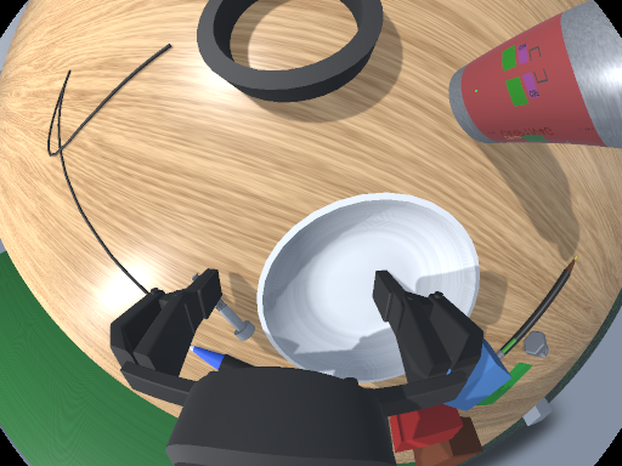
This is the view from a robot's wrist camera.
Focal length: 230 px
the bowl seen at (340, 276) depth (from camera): 0.134 meters
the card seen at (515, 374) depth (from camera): 0.169 meters
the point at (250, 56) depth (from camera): 0.101 meters
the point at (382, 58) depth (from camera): 0.097 meters
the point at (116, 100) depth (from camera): 0.110 meters
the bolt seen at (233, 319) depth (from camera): 0.143 meters
